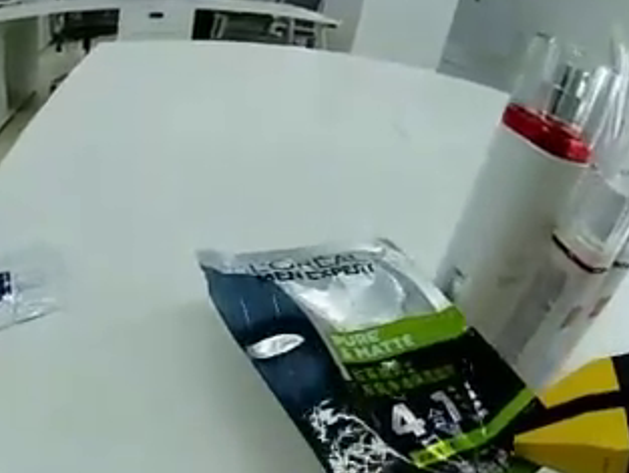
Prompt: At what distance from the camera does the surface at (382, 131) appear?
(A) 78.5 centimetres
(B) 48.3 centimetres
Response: (B)

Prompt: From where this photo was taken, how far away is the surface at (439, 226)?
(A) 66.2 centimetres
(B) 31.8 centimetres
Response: (B)

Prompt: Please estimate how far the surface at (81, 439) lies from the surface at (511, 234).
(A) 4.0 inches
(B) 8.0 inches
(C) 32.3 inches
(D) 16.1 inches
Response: (B)

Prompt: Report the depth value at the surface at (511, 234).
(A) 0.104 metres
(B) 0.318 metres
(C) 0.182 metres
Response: (C)

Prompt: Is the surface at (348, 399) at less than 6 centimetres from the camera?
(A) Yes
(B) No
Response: (B)

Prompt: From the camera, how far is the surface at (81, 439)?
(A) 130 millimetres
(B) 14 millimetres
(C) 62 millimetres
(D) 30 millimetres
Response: (A)

